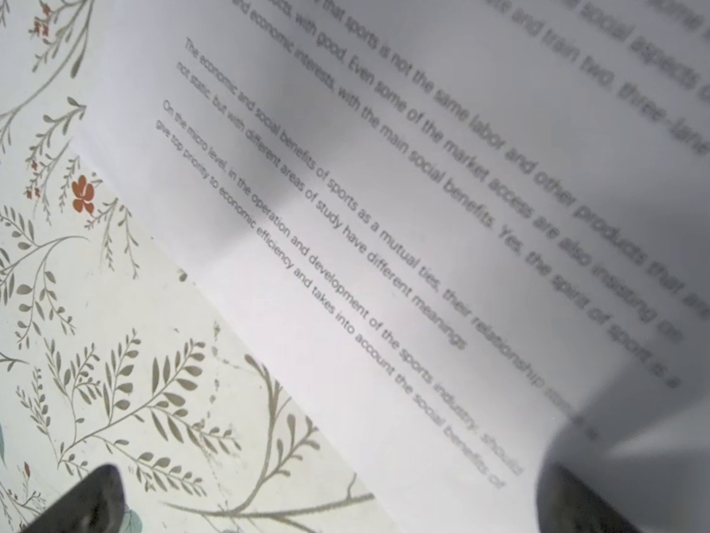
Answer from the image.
I need to point straight at the page. How much left/right, how much up/down?

0.042 m right and 0.066 m up, roughly.

if the hand moves 0.05 m straight ahead, does it still fall short of the page
(yes/no)

No.

